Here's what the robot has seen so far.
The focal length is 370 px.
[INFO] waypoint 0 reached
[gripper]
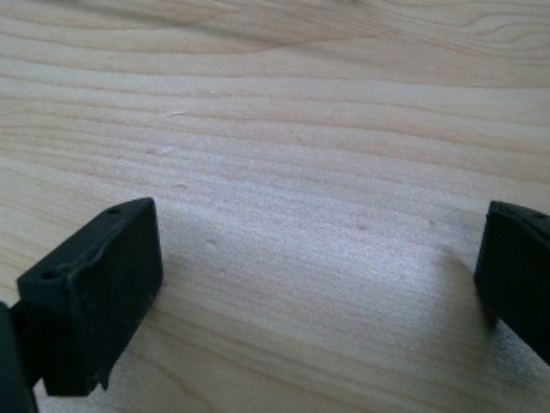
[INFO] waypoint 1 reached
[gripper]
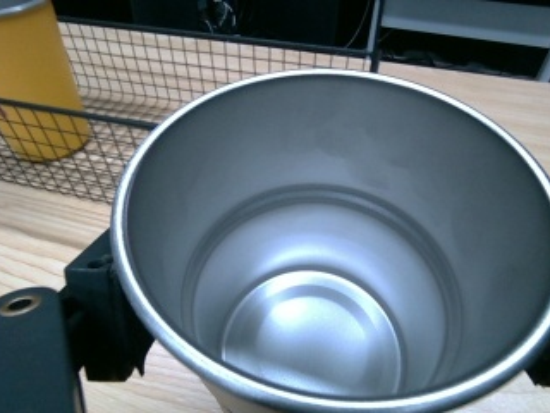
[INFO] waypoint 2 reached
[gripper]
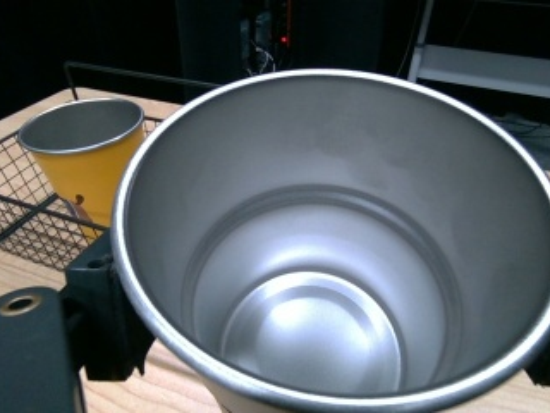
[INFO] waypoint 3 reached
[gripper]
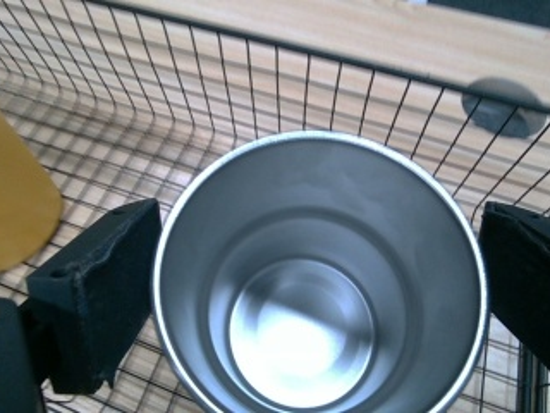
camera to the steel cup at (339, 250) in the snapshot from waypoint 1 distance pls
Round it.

It's roughly 5 inches from the lens.

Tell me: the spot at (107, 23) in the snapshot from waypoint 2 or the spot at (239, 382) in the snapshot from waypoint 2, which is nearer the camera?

the spot at (239, 382) in the snapshot from waypoint 2

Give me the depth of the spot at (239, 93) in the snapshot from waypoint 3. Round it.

It's roughly 9 inches from the lens.

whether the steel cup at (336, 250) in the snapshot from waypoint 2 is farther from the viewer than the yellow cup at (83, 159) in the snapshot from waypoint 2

no

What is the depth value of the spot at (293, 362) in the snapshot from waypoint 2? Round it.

Estimated at 4 inches.

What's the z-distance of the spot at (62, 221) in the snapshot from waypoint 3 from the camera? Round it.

About 8 inches from the camera.

